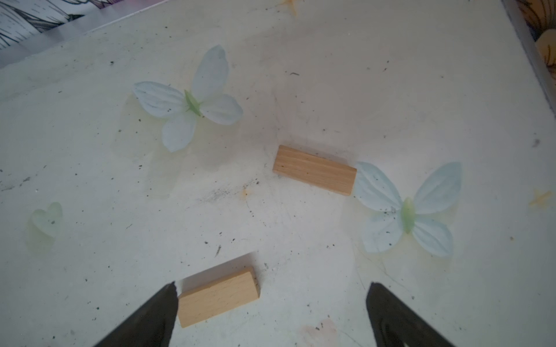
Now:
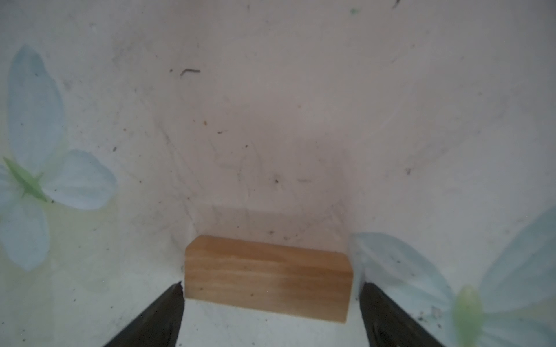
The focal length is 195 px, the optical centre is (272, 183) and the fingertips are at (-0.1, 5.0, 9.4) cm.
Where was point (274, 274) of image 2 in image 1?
[320, 164]
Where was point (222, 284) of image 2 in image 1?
[294, 165]
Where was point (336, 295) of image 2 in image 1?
[347, 179]
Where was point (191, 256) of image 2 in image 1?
[281, 149]
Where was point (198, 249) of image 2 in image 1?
[284, 147]
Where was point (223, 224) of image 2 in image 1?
[294, 145]
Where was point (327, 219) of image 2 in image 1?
[345, 152]
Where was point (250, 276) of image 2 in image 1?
[308, 163]
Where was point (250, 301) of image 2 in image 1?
[306, 176]
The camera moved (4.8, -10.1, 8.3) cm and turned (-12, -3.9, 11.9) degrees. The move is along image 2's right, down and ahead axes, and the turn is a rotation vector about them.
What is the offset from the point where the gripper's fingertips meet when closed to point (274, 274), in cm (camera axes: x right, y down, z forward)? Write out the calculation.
Same point in image 1: (320, 164)
Lens distortion: small
With the camera's turn undone = (320, 164) rotated by (12, 3.9, -11.9) degrees = (327, 109)
Shift in y = 109 - 274 = -165 px
Pixels from centre = 109 - 183 = -74 px
Depth = (focal length × move down - pixels from centre × move ahead) / shift = (195 × (-10.1) - (-74) × 8.3) / (-165) = (-1969.5 - (-614.2)) / (-165) = -1355.3 / (-165) = 8.2 cm
Right of the camera ≈ 0.1 cm
Down from the camera ≈ 3.6 cm
From the fingertips = (right, down, depth) - fingertips = (0.1, 3.6, 8.2) - (-0.1, 5.0, 9.4) = (0.2, -1.4, -1.2) cm
Between the fingers? no
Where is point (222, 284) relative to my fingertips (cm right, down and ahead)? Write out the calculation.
Same point in image 1: (294, 165)
Lens distortion: small
With the camera's turn undone = (294, 165) rotated by (12, 3.9, -11.9) degrees = (300, 116)
Shift in y = 116 - 284 = -168 px
Pixels from centre = 116 - 183 = -67 px
Depth = (focal length × move down - pixels from centre × move ahead) / shift = (195 × (-10.1) - (-67) × 8.3) / (-168) = (-1969.5 - (-556.1)) / (-168) = -1413.4 / (-168) = 8.4 cm
Right of the camera ≈ -2.1 cm
Down from the camera ≈ 4.1 cm
From the fingertips = (right, down, depth) - fingertips = (-2.1, 4.1, 8.4) - (-0.1, 5.0, 9.4) = (-2.0, -0.9, -1.0) cm
Between the fingers? maybe
